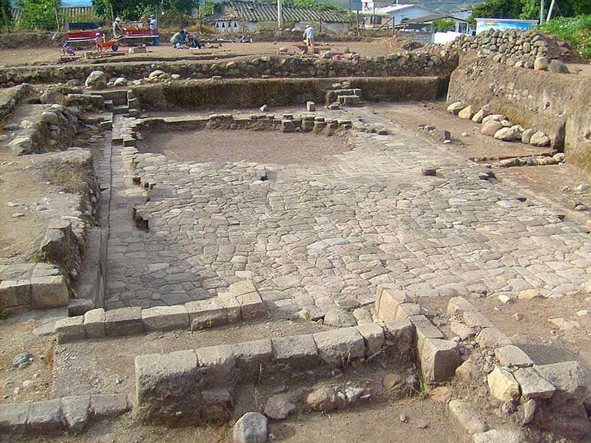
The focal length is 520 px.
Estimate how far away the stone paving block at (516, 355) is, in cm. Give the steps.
Edge pixels: (495, 357), (529, 357)
Actual size ≈ 23.7 cm
Apparent size = 529 − 495 = 34 px
Distance = focal length × actual size ÷ apparent size = 520 × 23.7 ÷ 34 = 362.5 cm
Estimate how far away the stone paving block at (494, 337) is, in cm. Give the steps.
Edge pixels: (476, 341), (507, 337)
Actual size ≈ 23.8 cm
Apparent size = √((507 − 476)² + (341 − 337)²) = 31 px
Distance = focal length × actual size ÷ apparent size = 520 × 23.8 ÷ 31 = 399.2 cm
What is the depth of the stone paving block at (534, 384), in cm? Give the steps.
Edge pixels: (515, 370), (548, 398)
Actual size ≈ 28.2 cm
Apparent size = √((548 − 515)² + (398 − 370)²) = 43 px
Distance = focal length × actual size ÷ apparent size = 520 × 28.2 ÷ 43 = 341.0 cm
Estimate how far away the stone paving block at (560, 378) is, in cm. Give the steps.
Edge pixels: (535, 370), (584, 371)
Actual size ≈ 32.4 cm
Apparent size = √((584 − 535)² + (371 − 370)²) = 49 px
Distance = focal length × actual size ÷ apparent size = 520 × 32.4 ÷ 49 = 343.8 cm
